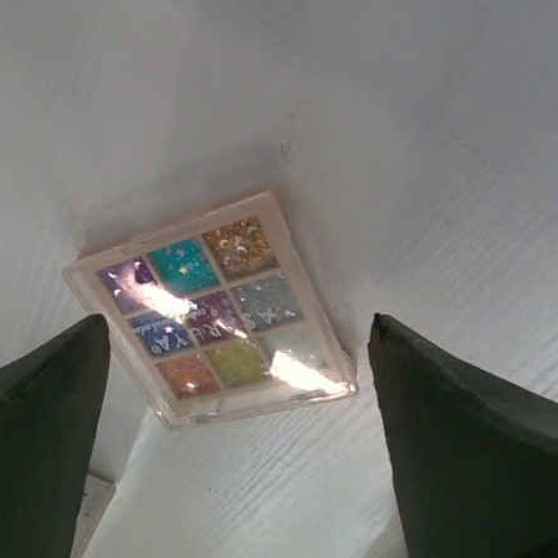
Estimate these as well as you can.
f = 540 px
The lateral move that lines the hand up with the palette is 12 millimetres to the left.
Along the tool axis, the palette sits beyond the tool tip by 19 millimetres.
